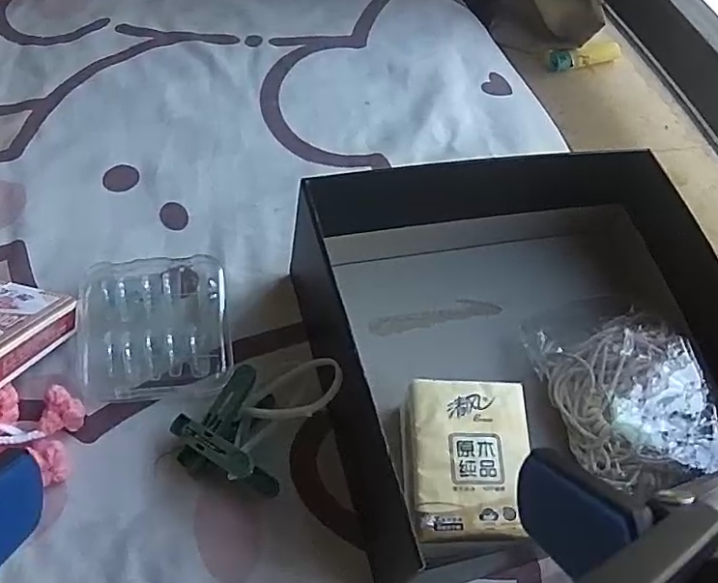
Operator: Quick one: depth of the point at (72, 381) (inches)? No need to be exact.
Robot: I'd estimate 13 inches.
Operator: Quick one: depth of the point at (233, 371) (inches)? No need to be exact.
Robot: I'd estimate 13 inches.
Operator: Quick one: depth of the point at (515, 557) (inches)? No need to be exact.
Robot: I'd estimate 11 inches.
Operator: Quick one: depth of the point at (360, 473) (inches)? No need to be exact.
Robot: I'd estimate 11 inches.
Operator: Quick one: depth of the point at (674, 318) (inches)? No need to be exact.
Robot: I'd estimate 14 inches.
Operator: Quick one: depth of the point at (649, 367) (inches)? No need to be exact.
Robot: I'd estimate 13 inches.
